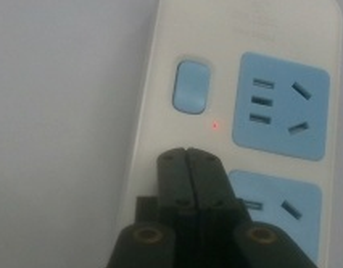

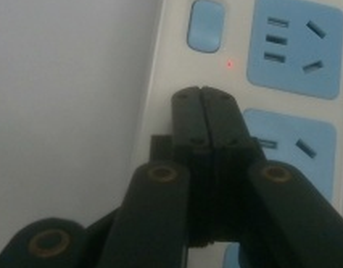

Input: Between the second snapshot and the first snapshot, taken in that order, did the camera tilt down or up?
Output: up
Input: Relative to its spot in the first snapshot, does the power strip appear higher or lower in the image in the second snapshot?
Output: higher
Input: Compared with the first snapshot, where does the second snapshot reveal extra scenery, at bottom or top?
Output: bottom
